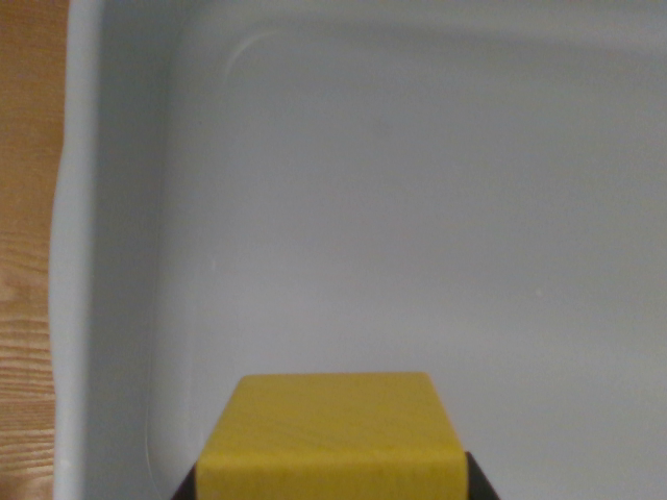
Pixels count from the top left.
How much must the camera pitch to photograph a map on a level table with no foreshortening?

7°

